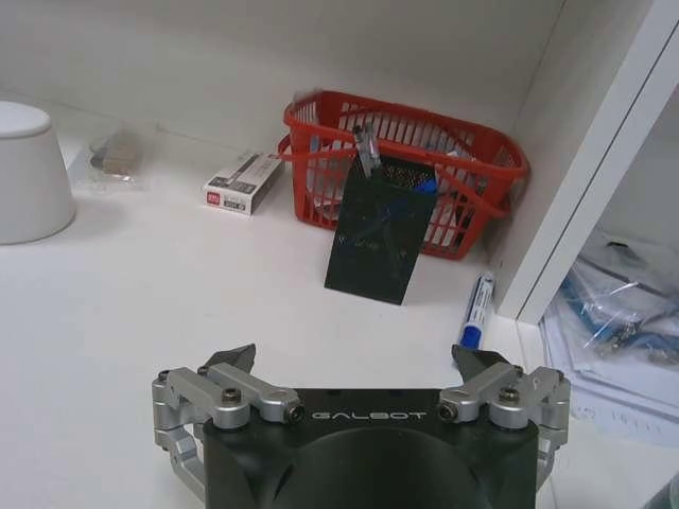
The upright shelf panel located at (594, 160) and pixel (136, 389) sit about 0.35 metres from each other.
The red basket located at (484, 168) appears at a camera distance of 0.37 metres.
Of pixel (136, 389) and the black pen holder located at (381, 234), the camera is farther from the black pen holder located at (381, 234).
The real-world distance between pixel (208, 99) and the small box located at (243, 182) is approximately 0.20 metres.
